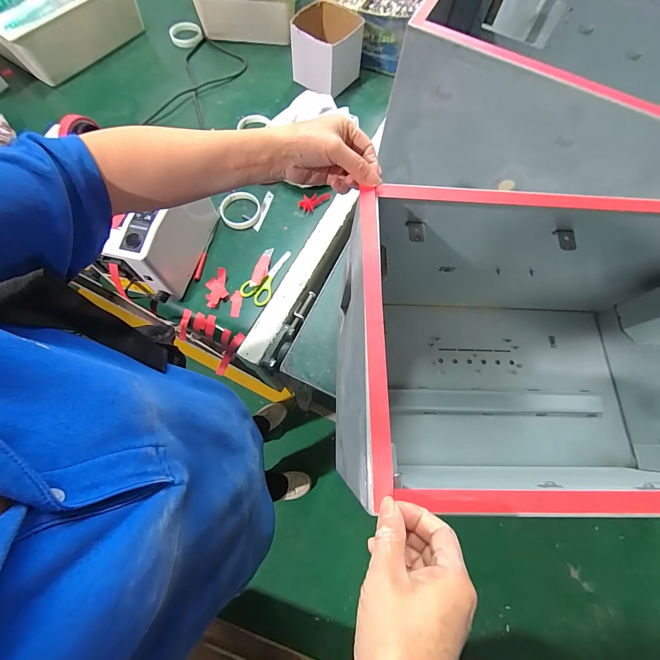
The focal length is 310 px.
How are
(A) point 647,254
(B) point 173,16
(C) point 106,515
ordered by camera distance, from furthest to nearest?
1. (B) point 173,16
2. (A) point 647,254
3. (C) point 106,515

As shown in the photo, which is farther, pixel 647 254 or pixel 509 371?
pixel 509 371

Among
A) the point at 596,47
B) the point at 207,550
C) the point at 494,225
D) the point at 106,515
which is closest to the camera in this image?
the point at 106,515

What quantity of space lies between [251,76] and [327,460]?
47.50 inches

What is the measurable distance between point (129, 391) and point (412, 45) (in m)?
0.563

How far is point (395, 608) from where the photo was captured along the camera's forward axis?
0.164 metres

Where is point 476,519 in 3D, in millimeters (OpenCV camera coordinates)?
(549, 711, 1178)

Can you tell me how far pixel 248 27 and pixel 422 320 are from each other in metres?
0.885

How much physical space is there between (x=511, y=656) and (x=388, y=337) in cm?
127.5

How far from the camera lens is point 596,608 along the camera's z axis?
1.082m

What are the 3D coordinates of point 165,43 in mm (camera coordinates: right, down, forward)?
(-453, -790, 866)

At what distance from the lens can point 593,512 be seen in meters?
0.239

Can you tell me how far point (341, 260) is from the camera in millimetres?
657

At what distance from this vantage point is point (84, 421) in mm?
204

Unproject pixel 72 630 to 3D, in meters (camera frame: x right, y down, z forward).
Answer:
(-0.128, 0.150, 0.157)

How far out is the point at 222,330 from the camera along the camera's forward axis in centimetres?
59.5

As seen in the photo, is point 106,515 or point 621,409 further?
point 621,409

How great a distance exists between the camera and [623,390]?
0.598 meters

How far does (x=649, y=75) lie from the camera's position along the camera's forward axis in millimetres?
566

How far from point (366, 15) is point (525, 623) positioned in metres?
1.893

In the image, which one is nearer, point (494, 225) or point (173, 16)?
point (494, 225)

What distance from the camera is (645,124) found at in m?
0.401

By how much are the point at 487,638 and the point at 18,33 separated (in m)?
2.223
